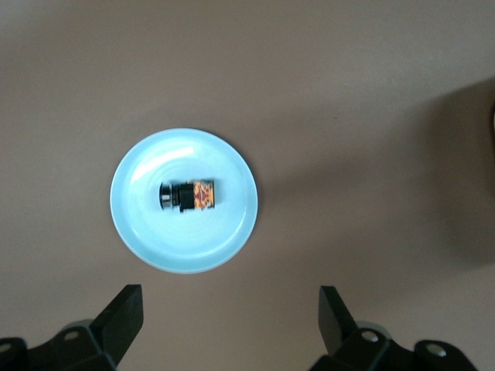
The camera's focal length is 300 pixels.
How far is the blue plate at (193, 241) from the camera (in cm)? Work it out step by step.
True span ≈ 18.5 cm
Opposite edges: (110, 200), (257, 200)
Span in pixels = 257 - 110 = 147 px
Depth = focal length · true span / span in pixels = 300 · 18.5 / 147 = 37.8 cm
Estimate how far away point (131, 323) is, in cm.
13.7
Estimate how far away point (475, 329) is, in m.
0.451
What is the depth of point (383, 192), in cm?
41.0
